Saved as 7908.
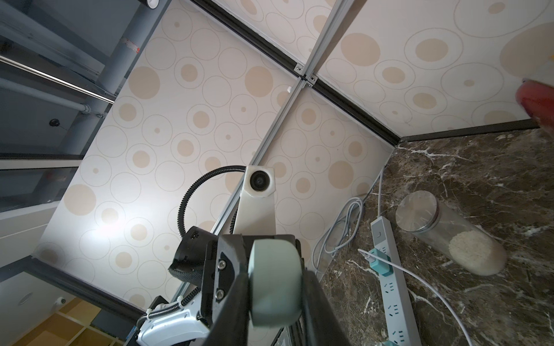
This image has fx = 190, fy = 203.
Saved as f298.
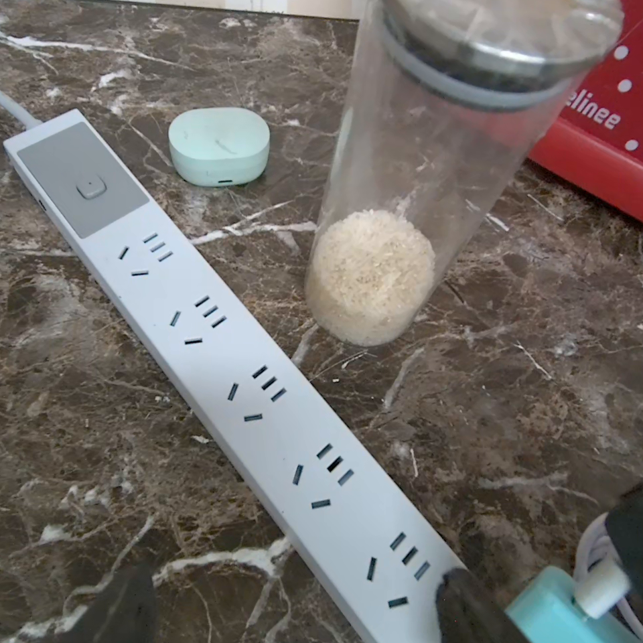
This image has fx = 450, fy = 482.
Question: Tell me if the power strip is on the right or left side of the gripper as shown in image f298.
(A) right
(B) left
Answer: (B)

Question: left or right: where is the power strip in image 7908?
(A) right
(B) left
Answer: (A)

